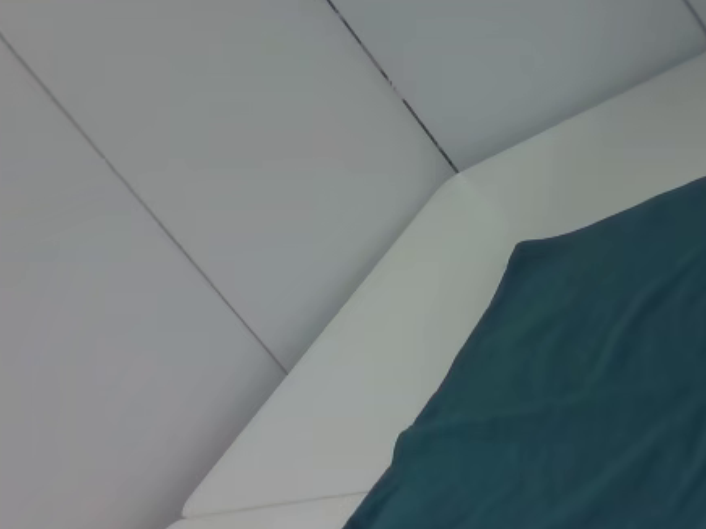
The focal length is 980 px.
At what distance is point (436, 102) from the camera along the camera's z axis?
122.5 cm

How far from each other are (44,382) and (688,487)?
2.144ft

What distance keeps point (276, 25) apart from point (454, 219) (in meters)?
0.32

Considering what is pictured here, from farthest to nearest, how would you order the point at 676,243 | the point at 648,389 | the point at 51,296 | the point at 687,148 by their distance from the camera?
the point at 51,296 → the point at 687,148 → the point at 676,243 → the point at 648,389

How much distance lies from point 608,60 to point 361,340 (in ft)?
1.31

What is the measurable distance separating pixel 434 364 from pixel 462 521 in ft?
0.78

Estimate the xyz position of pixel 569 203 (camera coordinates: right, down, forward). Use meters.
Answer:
(0.198, -0.057, 0.907)

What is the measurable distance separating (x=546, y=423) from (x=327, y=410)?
0.32 meters

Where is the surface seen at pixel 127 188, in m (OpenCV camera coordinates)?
(-0.239, -0.081, 1.030)

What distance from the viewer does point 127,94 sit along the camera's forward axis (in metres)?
1.04

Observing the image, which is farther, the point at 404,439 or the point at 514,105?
the point at 514,105

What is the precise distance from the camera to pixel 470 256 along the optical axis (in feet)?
3.19

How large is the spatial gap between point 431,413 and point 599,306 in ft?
0.47

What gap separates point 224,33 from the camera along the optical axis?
1122mm

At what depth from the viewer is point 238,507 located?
848mm

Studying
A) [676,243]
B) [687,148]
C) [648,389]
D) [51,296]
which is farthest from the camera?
[51,296]

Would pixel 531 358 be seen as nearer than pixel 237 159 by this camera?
Yes

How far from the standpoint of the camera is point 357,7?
119.2cm

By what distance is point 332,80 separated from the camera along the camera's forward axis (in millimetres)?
1205

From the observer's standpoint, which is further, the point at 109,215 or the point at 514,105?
the point at 514,105

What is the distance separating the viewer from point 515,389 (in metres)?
0.67

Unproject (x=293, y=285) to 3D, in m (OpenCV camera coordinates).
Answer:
(-0.068, 0.024, 1.131)

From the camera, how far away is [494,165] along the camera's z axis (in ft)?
3.88
